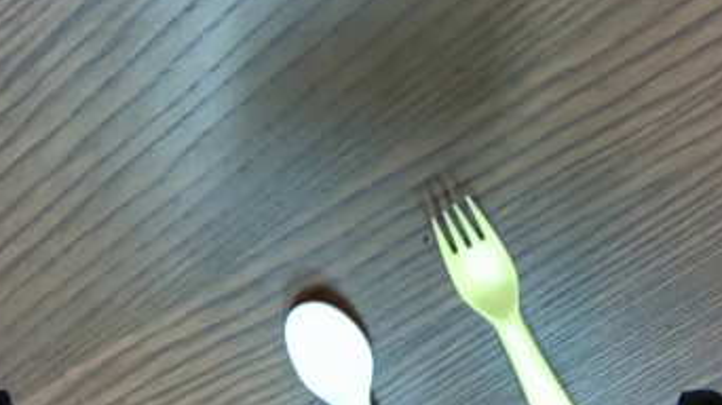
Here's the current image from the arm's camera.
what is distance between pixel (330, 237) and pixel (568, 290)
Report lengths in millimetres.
Roughly 104 millimeters.
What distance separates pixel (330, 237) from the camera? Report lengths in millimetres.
Roughly 284 millimeters.
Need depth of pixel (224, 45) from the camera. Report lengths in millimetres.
Roughly 258 millimeters.
